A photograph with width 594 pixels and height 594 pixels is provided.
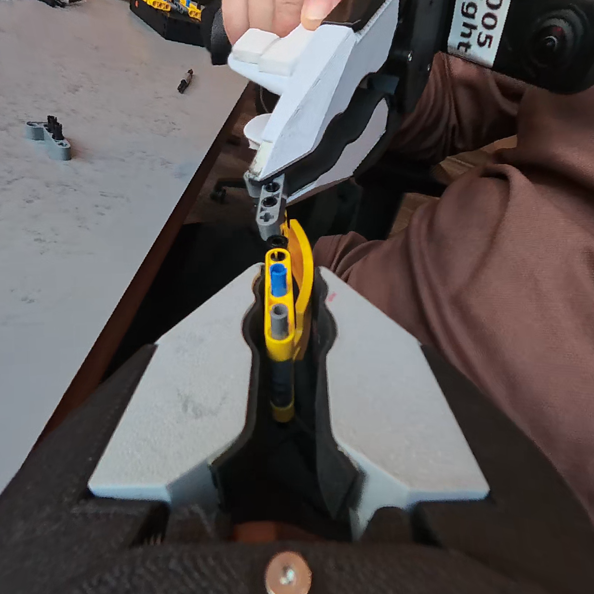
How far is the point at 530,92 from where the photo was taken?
282 mm

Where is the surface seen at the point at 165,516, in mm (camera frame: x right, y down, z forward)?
(-21, 35, 61)

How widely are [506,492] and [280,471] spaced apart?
0.620ft

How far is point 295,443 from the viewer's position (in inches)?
9.29

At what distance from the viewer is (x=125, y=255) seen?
0.612 feet

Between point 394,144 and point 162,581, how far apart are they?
43.2 cm

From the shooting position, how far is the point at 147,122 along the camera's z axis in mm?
299

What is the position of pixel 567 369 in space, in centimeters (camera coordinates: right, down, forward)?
(12.7, 3.4, 18.4)

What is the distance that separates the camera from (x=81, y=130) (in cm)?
25.8

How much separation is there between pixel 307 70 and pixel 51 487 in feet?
0.487

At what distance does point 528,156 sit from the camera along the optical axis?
26.5 cm

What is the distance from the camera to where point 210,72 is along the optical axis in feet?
1.470

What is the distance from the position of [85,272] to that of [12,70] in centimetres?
22.5

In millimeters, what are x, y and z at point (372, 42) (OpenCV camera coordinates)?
(30, -103, 160)

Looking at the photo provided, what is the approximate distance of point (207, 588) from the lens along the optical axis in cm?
4.8

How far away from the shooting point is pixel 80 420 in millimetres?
74

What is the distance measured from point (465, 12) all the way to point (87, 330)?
0.240m
